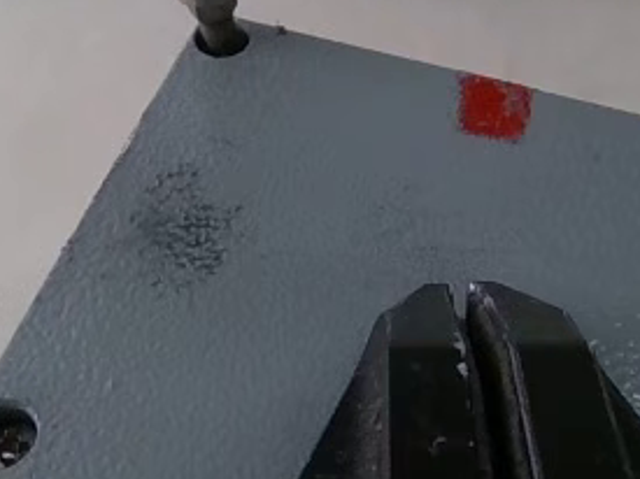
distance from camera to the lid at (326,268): 11 cm
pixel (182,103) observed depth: 13 cm
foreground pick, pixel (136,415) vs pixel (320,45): Pixel (136,415)
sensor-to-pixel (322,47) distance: 13 cm
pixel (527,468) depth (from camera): 7 cm
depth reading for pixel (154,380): 10 cm
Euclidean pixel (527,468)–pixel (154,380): 5 cm
